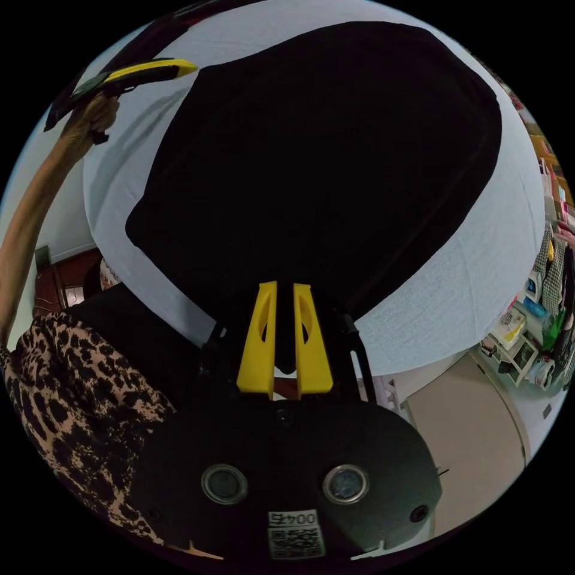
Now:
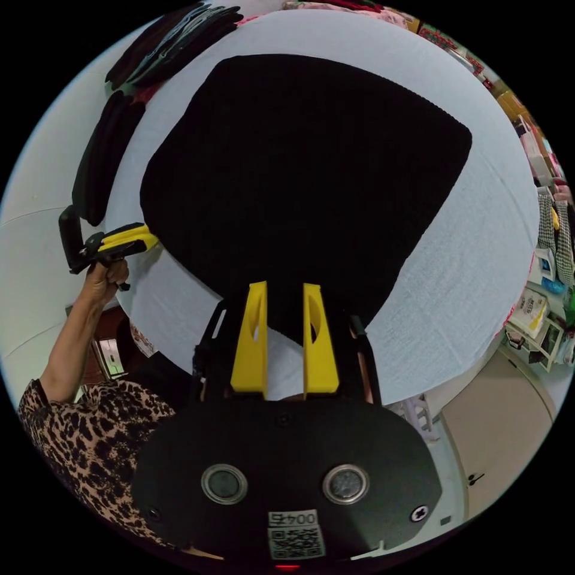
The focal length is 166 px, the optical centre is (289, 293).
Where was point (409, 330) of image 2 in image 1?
[437, 310]
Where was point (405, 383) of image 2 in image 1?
[424, 354]
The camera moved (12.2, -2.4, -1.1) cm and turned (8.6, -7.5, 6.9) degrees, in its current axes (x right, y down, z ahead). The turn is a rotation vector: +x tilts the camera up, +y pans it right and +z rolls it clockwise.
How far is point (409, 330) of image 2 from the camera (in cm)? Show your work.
In image 1: (437, 310)
Lens distortion: too large to triangulate
Depth ≈ 18.7 cm
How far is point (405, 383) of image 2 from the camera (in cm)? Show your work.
In image 1: (424, 354)
Lens distortion: too large to triangulate
Depth ≈ 20.3 cm
